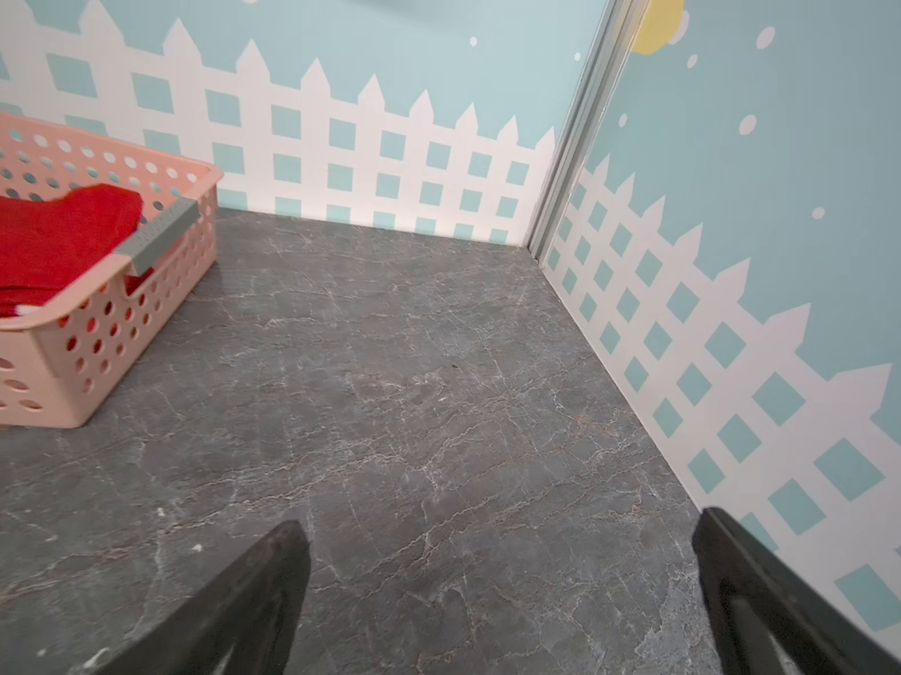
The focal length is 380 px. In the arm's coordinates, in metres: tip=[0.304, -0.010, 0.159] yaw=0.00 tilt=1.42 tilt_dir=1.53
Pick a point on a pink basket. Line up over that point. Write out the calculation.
Pink basket: pixel (40, 365)
Where the gripper would land: below the picture
Offset right in the picture ≈ -0.213 m
Offset up in the picture ≈ 0.098 m
Picture right, in the arm's axes = (cos(yaw), sin(yaw)) = (cos(0.00), sin(0.00)) = (1.000, 0.000)
Picture up, in the arm's axes = (-sin(yaw), cos(yaw)) = (0.000, 1.000)
Move = offset right × picture right + offset up × picture up = -0.213 × (1.000, 0.000) + 0.098 × (0.000, 1.000) = (-0.213, 0.098) m
Target = tip + move = (0.304, -0.010) + (-0.213, 0.098) = (0.091, 0.088) m
Length of the move = √((-0.213)² + 0.098²) = 0.234 m
Lined up before moving (within 0.02 m)? 0.234 ≥ 0.02, so no
